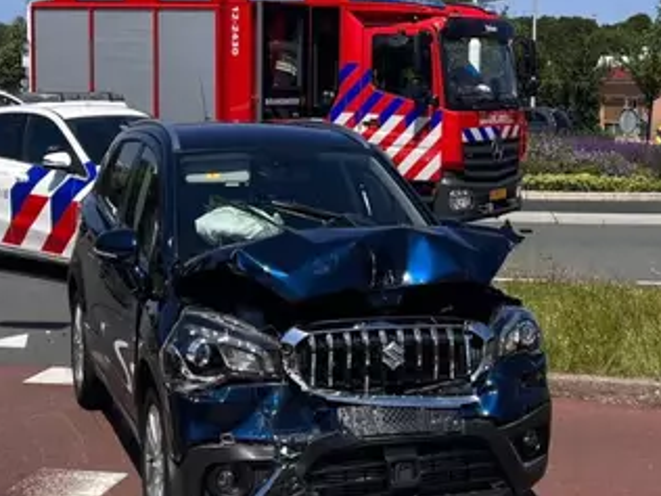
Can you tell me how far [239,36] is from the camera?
18159mm

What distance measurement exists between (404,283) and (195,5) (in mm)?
14035

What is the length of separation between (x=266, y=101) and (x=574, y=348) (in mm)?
10537

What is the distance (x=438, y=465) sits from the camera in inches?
188

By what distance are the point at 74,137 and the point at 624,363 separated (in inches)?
245

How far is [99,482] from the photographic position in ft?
21.4

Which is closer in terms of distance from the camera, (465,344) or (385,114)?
(465,344)

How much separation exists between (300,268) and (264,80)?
13831mm

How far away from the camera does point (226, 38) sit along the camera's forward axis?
1814 centimetres

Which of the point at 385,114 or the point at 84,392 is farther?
the point at 385,114

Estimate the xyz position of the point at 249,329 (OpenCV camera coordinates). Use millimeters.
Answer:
(-299, 304, 4804)

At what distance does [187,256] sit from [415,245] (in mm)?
1074

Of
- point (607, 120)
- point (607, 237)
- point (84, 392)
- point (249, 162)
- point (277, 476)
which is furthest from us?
point (607, 120)

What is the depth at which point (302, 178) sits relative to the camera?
6195 mm

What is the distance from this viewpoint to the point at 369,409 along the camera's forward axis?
4.69 meters

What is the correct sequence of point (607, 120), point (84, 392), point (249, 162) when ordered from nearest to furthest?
1. point (249, 162)
2. point (84, 392)
3. point (607, 120)

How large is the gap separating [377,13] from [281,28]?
1615mm

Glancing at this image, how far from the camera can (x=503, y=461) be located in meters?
4.87

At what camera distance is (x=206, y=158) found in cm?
610

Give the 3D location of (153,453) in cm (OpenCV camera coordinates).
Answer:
(-73, 84, 533)

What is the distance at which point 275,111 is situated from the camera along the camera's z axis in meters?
18.4

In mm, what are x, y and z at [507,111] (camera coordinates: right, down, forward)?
(2407, -1852, 17192)

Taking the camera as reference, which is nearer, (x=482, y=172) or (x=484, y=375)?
(x=484, y=375)
